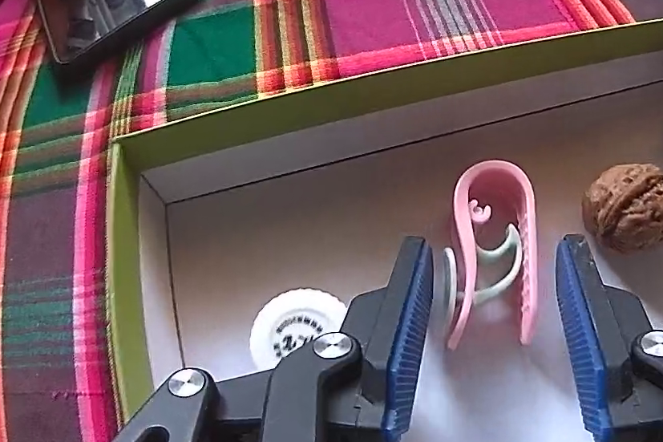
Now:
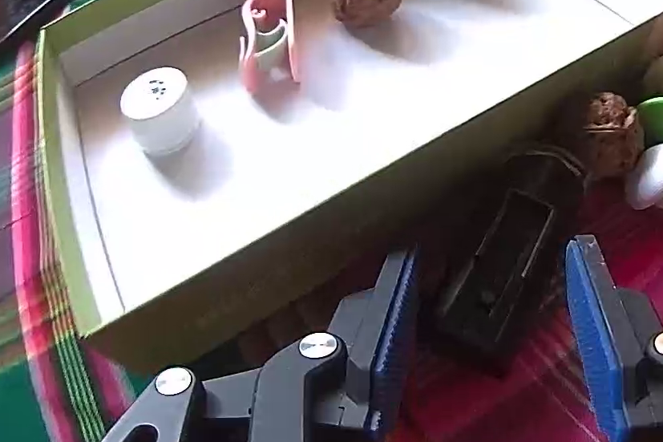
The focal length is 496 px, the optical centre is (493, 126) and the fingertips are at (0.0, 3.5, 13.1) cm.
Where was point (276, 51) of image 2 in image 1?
[502, 288]
